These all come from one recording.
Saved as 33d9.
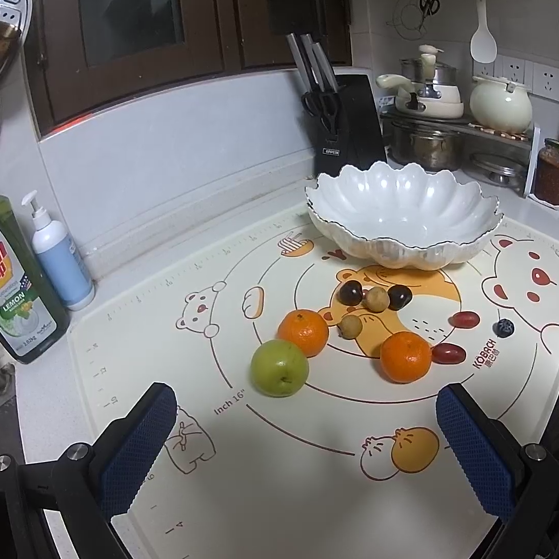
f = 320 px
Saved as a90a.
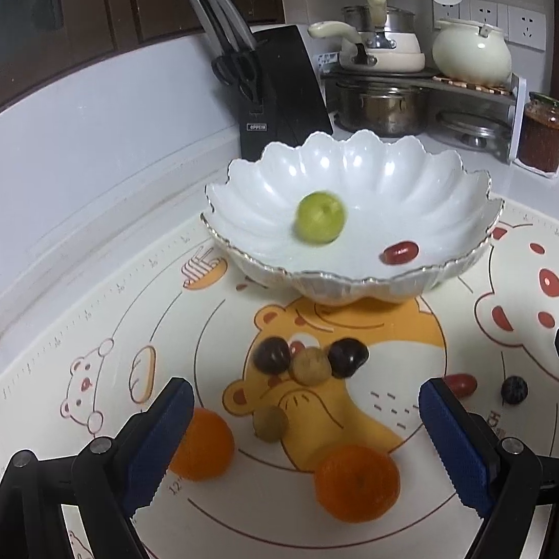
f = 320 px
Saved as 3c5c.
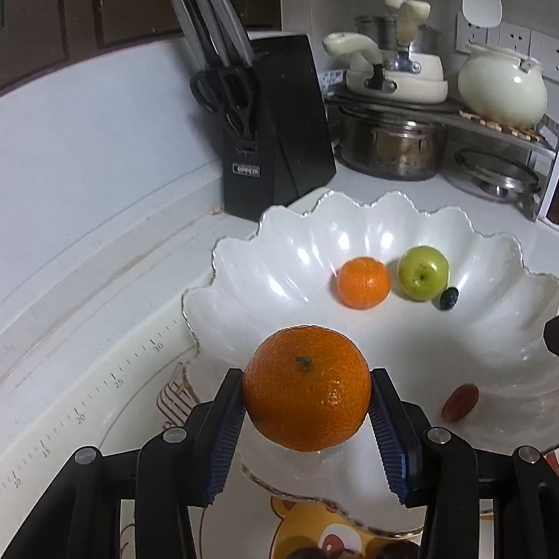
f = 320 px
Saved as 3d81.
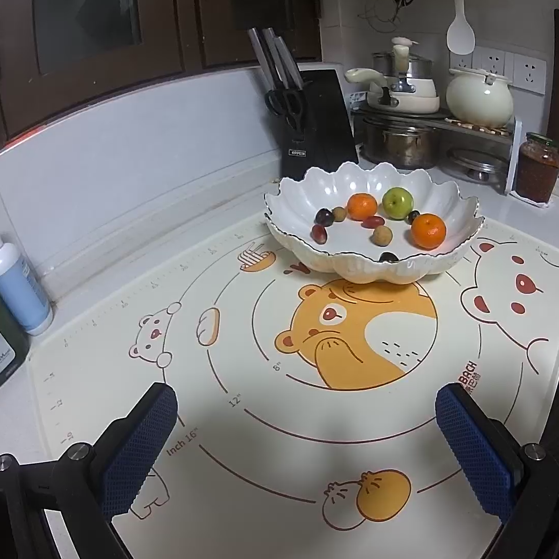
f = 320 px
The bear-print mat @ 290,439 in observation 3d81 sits 22.6 cm from the camera.
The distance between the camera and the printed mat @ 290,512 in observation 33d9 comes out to 18.8 cm.
